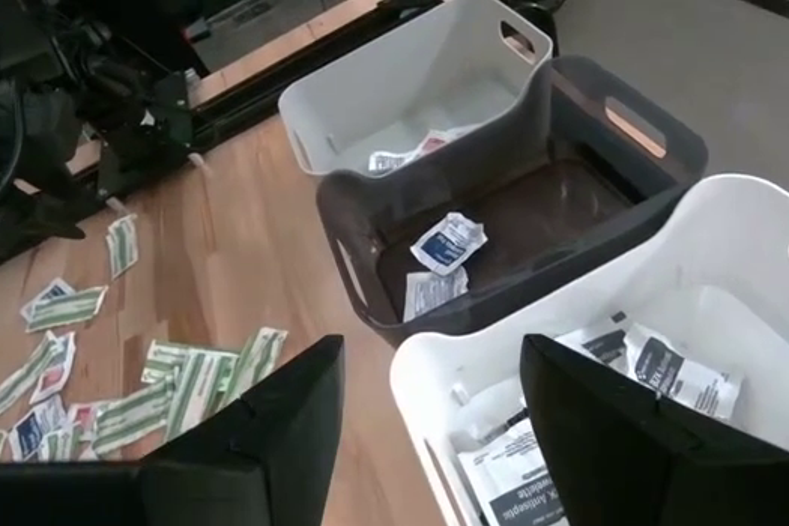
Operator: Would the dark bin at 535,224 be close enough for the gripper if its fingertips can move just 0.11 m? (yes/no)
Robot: No
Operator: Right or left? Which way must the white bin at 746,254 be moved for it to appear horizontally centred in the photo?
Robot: left
